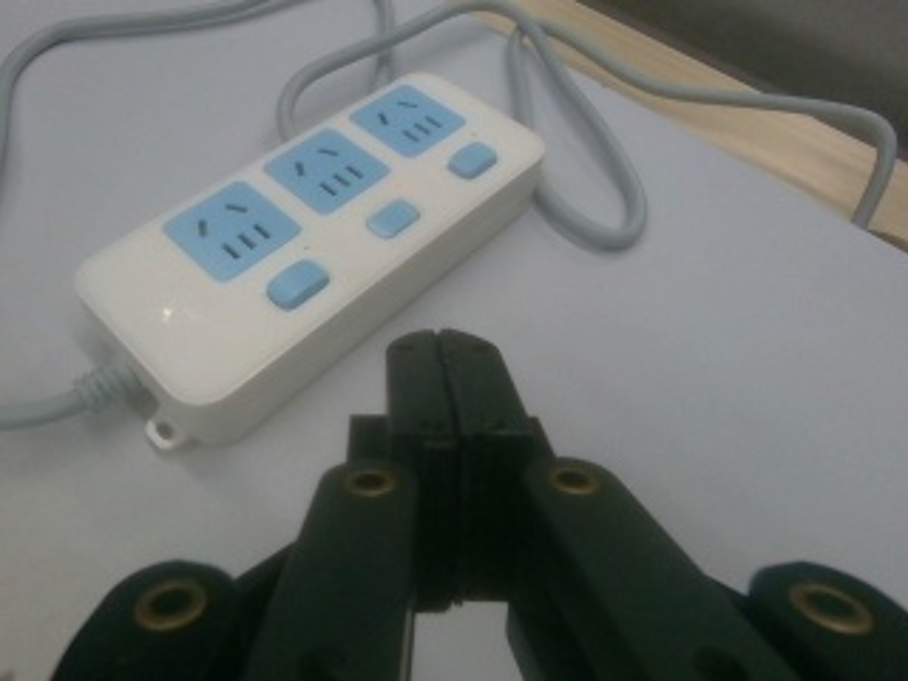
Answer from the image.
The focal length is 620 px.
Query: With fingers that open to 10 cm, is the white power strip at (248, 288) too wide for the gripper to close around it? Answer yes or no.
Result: no
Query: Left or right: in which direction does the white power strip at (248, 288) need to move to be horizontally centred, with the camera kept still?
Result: right
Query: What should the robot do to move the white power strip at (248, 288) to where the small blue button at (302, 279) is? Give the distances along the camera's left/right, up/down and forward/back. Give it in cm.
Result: 1.7 cm right, then 0.3 cm up, then 0.0 cm forward
